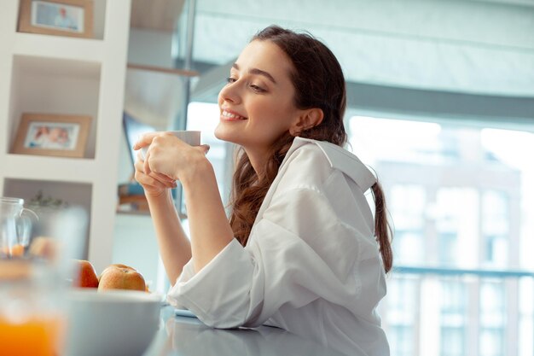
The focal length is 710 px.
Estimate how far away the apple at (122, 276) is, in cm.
102.1
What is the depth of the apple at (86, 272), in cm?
106.0
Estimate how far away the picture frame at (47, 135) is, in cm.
280.3
